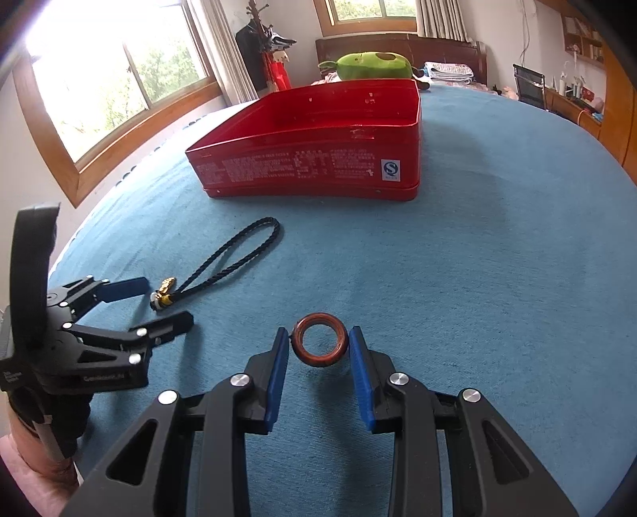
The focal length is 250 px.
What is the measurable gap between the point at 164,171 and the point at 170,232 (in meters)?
0.278

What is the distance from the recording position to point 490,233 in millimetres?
156

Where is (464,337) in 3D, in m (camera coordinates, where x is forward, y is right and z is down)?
(0.120, 0.084, 0.038)

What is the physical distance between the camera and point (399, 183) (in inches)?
7.13

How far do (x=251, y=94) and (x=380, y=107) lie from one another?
1985 millimetres

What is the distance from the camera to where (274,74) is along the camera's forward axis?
1.724 meters

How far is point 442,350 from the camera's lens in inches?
4.70

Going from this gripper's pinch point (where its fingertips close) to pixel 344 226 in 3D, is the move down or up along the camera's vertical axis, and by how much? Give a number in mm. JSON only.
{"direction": "up", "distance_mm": 72}

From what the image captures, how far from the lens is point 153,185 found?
38.0 cm

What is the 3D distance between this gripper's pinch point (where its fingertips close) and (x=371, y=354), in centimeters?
4.2

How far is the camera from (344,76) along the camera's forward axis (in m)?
0.450

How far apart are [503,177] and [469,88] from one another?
51.2 cm

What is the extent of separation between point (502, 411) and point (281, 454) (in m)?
0.122

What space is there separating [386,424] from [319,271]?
0.389 ft

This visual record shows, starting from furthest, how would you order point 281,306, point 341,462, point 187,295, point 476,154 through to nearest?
point 476,154 → point 187,295 → point 281,306 → point 341,462

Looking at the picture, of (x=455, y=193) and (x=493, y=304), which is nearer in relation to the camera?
(x=493, y=304)

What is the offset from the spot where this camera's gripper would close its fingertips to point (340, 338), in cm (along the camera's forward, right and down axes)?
(-0.8, 1.1, -0.3)

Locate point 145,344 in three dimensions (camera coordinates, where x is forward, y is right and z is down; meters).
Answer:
(0.118, -0.105, 0.045)

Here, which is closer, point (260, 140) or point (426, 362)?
point (426, 362)

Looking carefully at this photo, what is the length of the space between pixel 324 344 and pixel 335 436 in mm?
54

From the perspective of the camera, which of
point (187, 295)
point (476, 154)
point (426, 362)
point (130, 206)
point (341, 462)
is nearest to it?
point (341, 462)

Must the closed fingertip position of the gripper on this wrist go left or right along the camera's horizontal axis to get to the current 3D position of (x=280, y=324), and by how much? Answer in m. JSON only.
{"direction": "left", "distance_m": 0.025}

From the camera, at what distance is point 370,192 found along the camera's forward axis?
0.198 metres

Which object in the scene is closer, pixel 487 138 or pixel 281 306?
pixel 281 306

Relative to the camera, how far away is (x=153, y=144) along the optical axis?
3.824ft

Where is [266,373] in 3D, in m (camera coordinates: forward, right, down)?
(0.081, -0.018, 0.037)

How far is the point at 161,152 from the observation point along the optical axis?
0.555 metres
